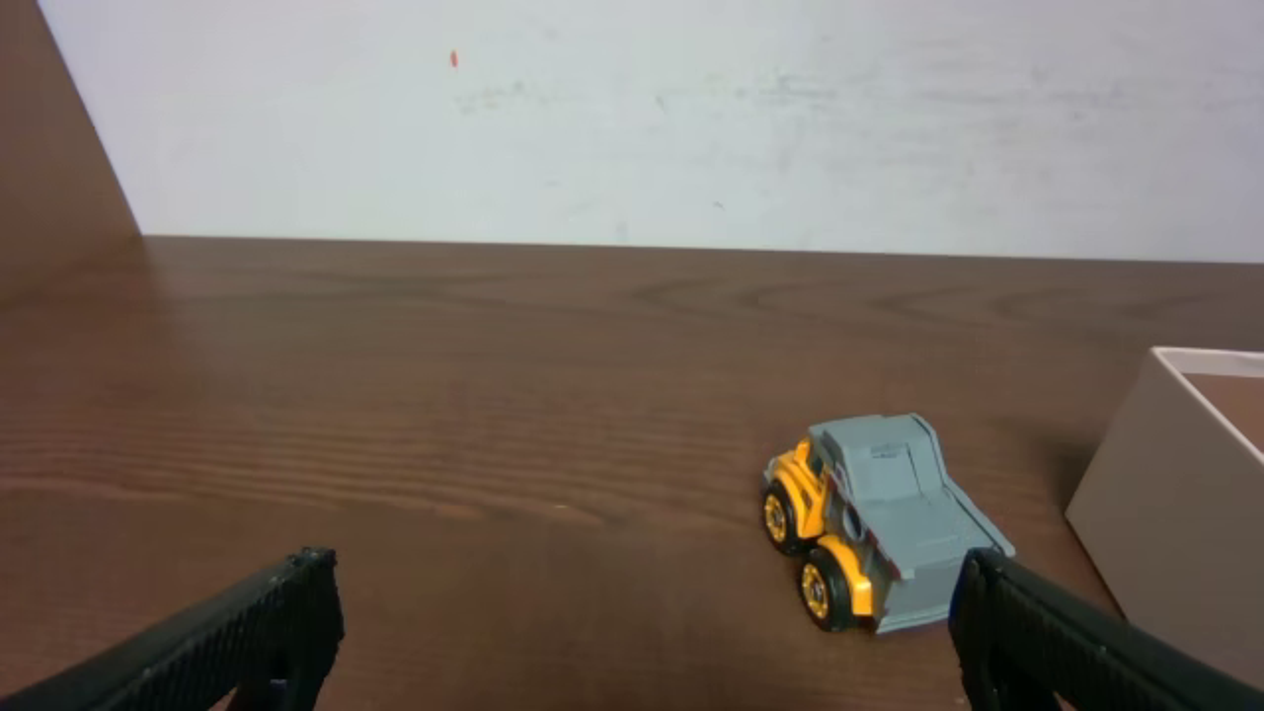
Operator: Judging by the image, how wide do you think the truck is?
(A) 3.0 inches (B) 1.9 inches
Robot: (A)
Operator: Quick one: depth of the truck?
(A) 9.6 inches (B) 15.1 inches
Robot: (A)
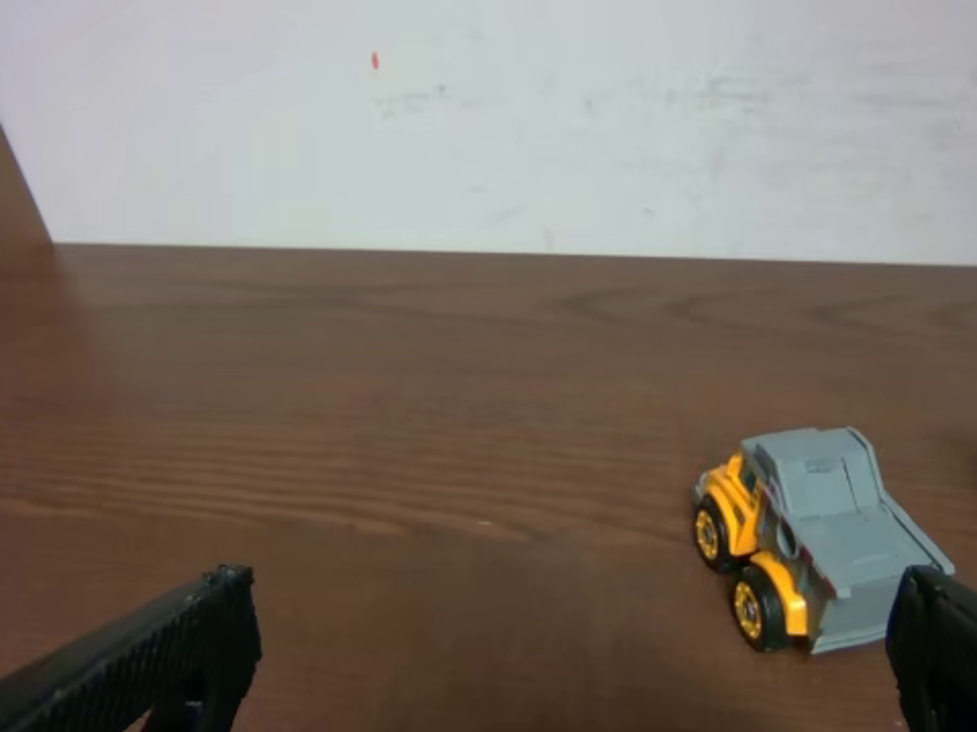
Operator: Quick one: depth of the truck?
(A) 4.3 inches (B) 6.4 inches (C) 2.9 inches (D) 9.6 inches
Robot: (D)
